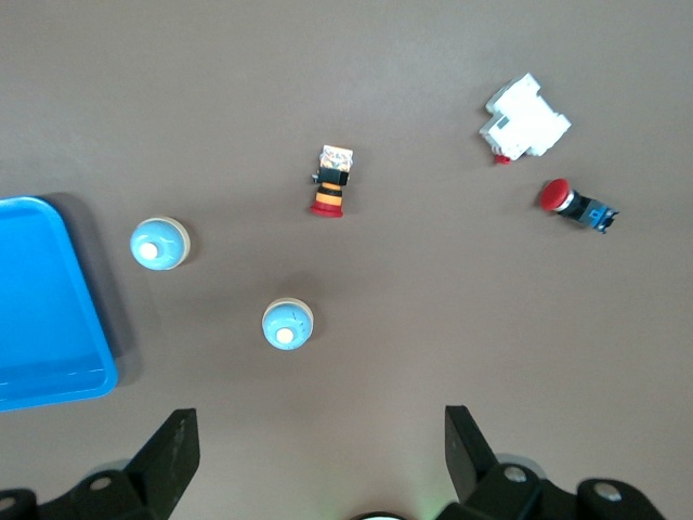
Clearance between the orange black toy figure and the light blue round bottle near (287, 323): 11.1 cm
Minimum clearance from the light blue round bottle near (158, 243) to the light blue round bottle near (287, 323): 11.2 cm
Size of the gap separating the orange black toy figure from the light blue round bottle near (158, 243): 14.8 cm
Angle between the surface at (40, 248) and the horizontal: 2°
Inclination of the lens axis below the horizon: 73°
